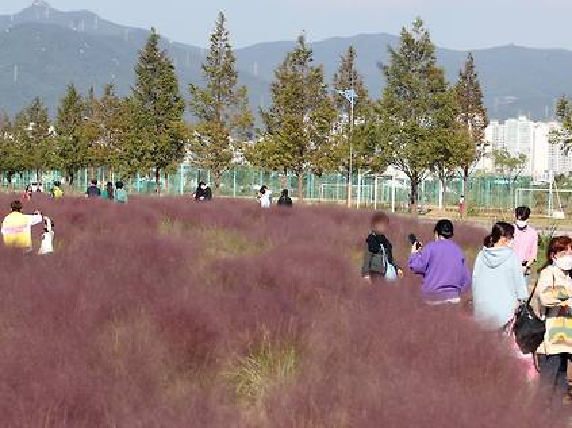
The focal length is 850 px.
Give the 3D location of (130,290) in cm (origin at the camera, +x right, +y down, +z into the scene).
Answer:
(-141, 70, 768)

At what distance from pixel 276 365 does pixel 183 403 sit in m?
2.75

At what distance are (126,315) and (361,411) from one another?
10.6 ft

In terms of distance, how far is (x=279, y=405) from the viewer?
14.5 ft

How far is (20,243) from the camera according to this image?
459 inches

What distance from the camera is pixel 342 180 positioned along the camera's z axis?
69834 mm

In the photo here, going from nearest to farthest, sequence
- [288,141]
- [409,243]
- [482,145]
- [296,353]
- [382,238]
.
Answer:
[296,353] → [382,238] → [409,243] → [288,141] → [482,145]

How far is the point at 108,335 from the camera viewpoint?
627cm

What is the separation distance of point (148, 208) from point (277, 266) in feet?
43.1

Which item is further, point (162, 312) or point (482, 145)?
point (482, 145)

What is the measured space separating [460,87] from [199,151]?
1883cm

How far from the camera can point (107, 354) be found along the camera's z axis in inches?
216

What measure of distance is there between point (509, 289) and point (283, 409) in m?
3.60

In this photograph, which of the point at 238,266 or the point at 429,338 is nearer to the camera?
the point at 429,338

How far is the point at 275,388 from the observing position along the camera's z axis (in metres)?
4.86

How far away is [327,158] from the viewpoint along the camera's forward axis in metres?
44.0

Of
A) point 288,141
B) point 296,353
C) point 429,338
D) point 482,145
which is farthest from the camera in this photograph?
point 482,145

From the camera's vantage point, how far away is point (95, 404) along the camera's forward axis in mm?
4416

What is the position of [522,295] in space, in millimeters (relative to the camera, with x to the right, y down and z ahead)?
(2020, 693, 7305)

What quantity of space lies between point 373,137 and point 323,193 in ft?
81.1

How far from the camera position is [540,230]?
102 ft

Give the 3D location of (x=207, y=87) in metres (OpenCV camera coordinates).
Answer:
(-4.46, -7.22, 48.72)

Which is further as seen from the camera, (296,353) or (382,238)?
(382,238)
